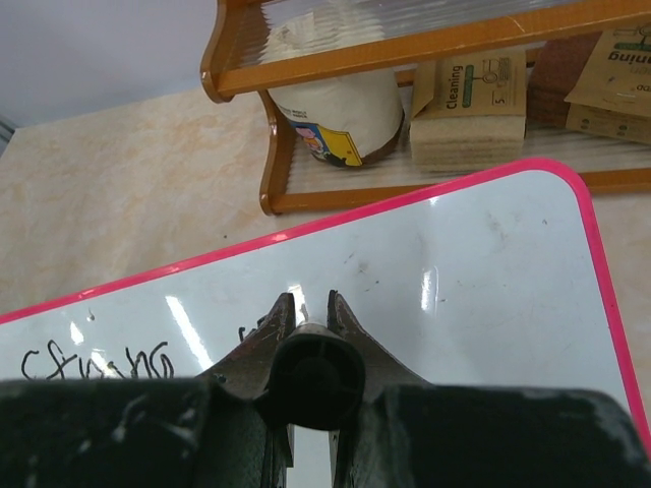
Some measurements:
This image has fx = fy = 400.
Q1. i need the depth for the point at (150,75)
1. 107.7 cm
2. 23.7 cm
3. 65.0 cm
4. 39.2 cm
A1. 3. 65.0 cm

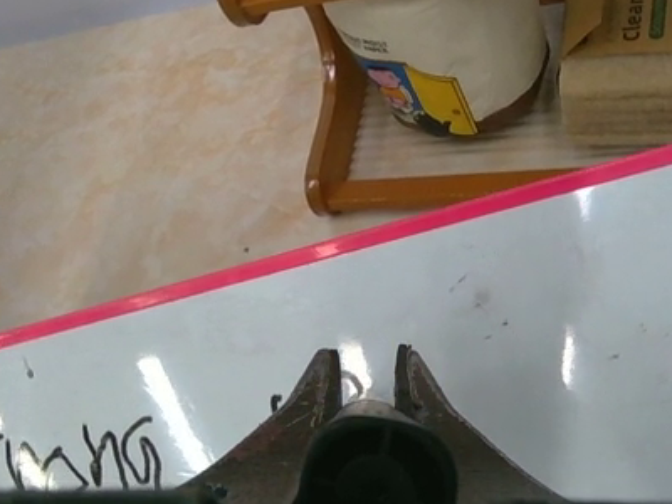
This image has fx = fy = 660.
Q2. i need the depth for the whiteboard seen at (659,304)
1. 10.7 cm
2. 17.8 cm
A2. 2. 17.8 cm

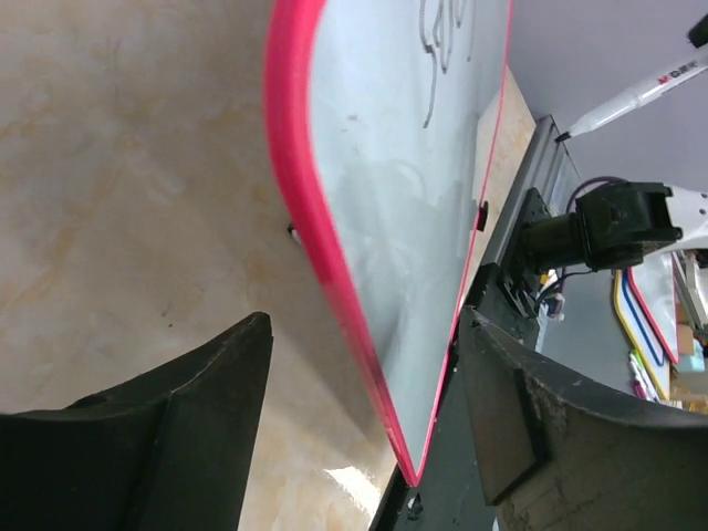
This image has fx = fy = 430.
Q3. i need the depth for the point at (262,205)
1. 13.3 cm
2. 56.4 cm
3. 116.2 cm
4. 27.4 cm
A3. 4. 27.4 cm

